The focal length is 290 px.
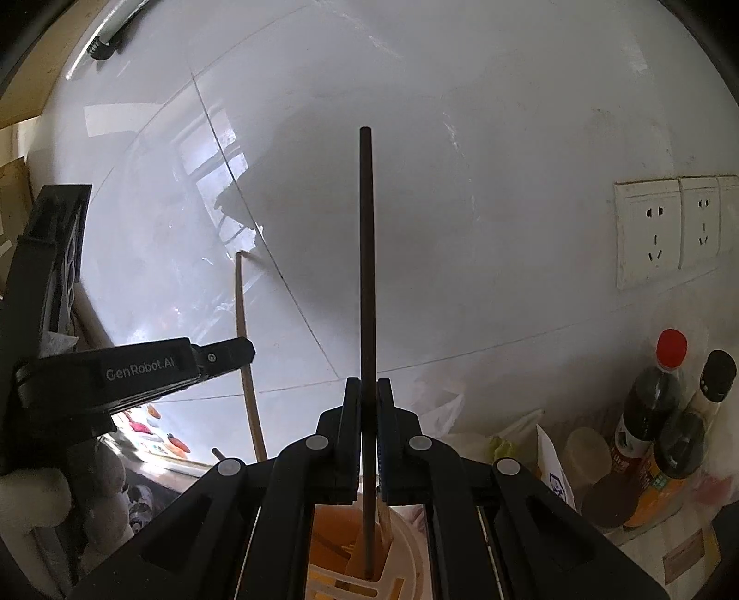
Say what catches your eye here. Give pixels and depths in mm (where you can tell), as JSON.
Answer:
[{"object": "plastic bag", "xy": [443, 415], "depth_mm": 249}, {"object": "dark chopstick", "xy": [366, 258]}, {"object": "wooden chopstick", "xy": [240, 304]}]

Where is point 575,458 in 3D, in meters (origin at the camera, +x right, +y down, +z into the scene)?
(0.201, 0.142, 0.205)

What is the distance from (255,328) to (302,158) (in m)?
0.14

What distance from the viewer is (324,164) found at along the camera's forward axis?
0.15 meters

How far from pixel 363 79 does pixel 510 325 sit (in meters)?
0.19

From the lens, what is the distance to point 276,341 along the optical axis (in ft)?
0.76

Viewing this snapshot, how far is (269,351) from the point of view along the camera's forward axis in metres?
0.24

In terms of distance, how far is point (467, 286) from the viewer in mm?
184

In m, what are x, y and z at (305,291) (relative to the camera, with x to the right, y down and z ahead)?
(-0.048, -0.018, 0.203)

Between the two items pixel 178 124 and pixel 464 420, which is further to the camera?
pixel 464 420

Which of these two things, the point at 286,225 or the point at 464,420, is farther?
the point at 464,420

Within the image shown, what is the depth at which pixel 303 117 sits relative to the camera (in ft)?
0.45

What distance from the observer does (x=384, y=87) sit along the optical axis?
0.409 ft

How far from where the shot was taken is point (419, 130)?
13.7 centimetres

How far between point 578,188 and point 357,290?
0.551ft

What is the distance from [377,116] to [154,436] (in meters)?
0.68

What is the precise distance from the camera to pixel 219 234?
0.19m

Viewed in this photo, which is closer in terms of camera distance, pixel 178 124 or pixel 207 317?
pixel 178 124
